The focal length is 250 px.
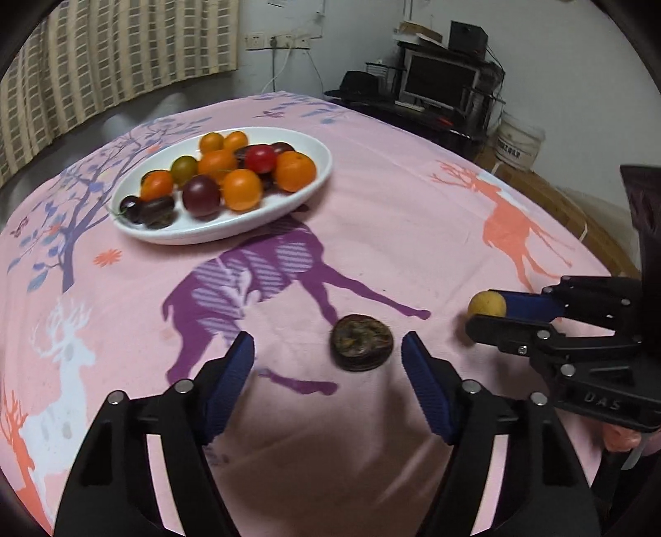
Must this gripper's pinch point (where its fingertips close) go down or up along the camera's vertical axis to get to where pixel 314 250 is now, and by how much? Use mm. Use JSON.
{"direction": "up", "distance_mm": 52}

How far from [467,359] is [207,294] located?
18.6cm

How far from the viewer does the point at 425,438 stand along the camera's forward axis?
11.1 cm

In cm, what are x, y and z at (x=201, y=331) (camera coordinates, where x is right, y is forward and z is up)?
(-8.2, 15.0, -3.9)

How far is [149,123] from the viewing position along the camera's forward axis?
434 mm

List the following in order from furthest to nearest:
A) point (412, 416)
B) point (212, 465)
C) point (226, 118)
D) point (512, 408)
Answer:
point (226, 118)
point (412, 416)
point (212, 465)
point (512, 408)

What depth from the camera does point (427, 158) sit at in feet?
1.097

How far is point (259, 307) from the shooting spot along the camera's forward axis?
0.167 metres

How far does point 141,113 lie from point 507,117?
64.21 inches

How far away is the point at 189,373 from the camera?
5.12 inches

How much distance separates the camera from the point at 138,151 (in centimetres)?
34.3

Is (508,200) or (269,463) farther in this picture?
(508,200)

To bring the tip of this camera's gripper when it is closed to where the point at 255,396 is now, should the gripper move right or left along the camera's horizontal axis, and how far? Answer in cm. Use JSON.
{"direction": "left", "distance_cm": 4.0}

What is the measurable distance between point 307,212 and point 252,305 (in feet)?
0.364

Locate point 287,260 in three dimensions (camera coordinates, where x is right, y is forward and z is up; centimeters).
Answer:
(-3.0, 19.3, 0.9)

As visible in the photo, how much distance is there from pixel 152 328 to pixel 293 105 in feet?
1.886

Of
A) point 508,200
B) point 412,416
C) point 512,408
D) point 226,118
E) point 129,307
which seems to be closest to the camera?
point 512,408

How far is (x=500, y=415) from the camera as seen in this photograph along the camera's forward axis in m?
0.058

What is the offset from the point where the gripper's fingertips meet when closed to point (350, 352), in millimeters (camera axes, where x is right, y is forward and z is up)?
(13, 1, -9)

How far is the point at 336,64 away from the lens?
3.445 feet

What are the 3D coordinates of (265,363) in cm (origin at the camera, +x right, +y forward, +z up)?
(-3.6, 14.0, -5.4)

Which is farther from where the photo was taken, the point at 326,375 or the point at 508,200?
the point at 508,200

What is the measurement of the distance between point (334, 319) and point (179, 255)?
0.136 m

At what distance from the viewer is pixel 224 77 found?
0.800m

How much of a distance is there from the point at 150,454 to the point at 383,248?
0.228 meters

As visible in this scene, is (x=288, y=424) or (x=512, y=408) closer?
(x=512, y=408)

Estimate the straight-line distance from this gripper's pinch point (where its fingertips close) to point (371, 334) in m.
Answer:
0.026
